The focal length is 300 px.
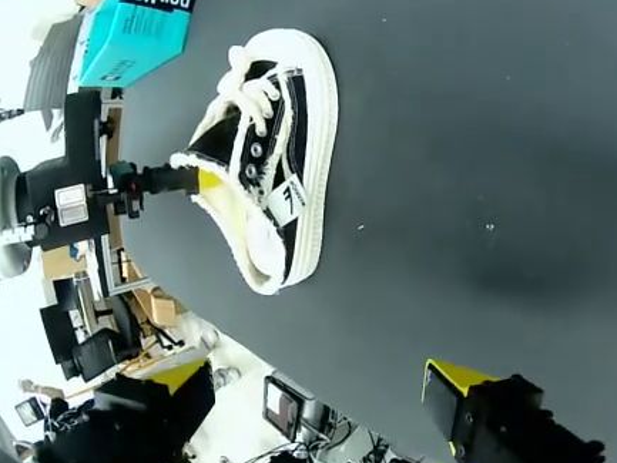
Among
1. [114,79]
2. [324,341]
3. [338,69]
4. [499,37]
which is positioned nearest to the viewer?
[499,37]

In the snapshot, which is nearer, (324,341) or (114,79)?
(324,341)

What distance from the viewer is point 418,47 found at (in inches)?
8.16

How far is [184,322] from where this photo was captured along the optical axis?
227.6 cm

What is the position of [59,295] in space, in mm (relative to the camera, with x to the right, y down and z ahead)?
(-2660, 626, 2312)

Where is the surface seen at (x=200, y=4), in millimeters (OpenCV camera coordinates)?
(-196, -412, 400)

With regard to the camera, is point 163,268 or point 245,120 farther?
point 163,268

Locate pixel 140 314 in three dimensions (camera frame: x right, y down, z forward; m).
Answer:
(-1.449, 0.687, 2.214)

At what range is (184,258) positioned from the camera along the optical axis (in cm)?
49.0

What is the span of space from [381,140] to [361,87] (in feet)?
0.18

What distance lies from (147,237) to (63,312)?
303.8 cm

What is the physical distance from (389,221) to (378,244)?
0.02 m

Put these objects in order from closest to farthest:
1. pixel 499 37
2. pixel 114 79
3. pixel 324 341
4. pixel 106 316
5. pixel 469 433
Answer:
1. pixel 469 433
2. pixel 499 37
3. pixel 324 341
4. pixel 114 79
5. pixel 106 316

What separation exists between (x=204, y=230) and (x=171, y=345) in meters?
2.52

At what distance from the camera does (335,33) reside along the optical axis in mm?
253

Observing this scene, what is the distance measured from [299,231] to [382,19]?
0.719 ft

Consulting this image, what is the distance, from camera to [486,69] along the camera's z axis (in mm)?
177

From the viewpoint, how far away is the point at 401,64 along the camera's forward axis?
22.0cm

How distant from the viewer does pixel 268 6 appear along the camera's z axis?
0.30m

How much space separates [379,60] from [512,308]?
23.6 cm

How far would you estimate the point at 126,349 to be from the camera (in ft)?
6.98

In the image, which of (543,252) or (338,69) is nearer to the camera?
(543,252)

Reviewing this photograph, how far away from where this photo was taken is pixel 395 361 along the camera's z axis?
260 mm
